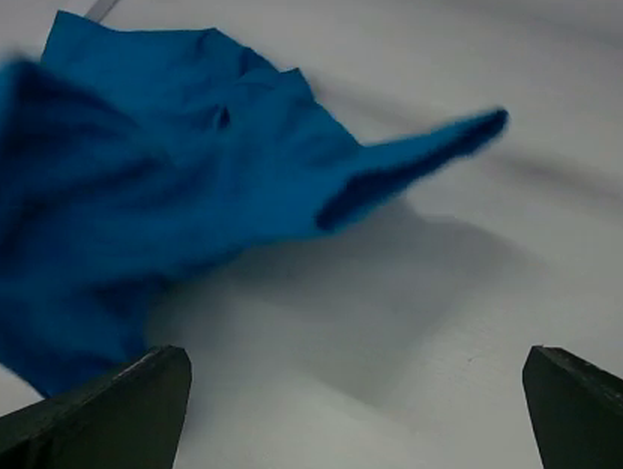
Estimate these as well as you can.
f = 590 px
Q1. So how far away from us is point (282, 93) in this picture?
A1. Point (282, 93) lies at roughly 55.2 centimeters from the camera.

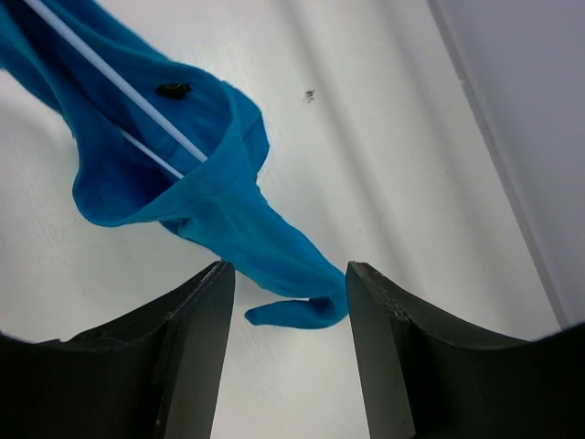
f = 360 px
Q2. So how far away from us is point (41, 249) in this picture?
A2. Point (41, 249) lies at roughly 39.4 centimeters from the camera.

